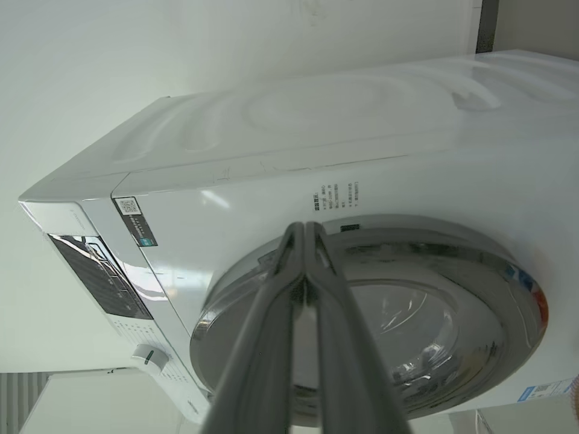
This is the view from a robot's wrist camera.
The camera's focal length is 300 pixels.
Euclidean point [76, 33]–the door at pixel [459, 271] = 100.8 cm
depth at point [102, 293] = 40.0 cm
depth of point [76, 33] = 75.7 cm
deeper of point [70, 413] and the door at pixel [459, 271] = Point [70, 413]
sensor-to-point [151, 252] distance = 34.5 cm
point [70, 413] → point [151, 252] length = 183.7 cm
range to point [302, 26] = 72.7 cm
